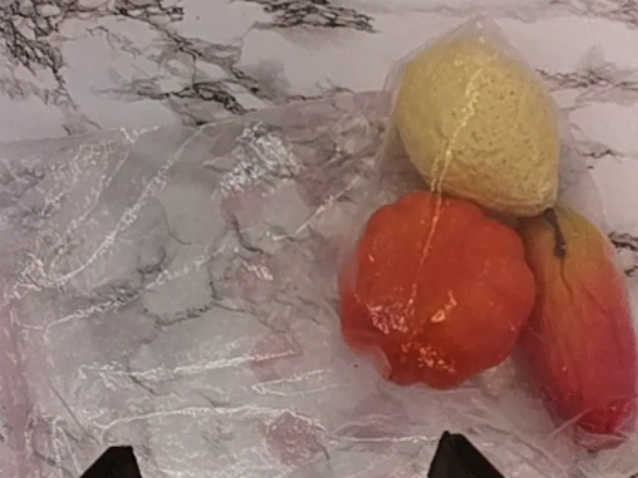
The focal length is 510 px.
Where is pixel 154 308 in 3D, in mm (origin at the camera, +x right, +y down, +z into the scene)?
(-84, 37, 254)

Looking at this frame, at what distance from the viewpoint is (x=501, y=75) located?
0.19m

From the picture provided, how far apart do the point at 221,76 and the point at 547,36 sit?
0.19m

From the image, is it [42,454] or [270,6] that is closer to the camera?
[42,454]

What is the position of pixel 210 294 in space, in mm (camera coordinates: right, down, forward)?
(-54, 28, 253)

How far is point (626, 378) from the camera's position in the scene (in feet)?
0.57

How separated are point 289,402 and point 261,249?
0.252 feet

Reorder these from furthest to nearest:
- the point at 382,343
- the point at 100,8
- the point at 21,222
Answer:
the point at 100,8, the point at 21,222, the point at 382,343

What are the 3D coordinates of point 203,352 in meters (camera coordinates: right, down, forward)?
(-0.057, 0.057, 0.246)

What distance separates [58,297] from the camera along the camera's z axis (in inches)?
10.26

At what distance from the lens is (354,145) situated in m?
0.26

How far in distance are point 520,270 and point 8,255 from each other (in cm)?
27.7

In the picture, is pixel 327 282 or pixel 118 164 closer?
pixel 327 282

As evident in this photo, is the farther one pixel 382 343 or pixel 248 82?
pixel 248 82

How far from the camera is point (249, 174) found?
265 mm

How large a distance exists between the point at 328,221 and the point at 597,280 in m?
0.13

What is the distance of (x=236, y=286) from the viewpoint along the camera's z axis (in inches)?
9.93

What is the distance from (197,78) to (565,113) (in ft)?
0.69

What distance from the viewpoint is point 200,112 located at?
277mm

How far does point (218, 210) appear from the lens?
0.861 feet

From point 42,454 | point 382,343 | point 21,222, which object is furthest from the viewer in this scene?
point 21,222

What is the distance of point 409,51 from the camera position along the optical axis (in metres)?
0.27

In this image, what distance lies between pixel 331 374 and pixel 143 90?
19.5 cm
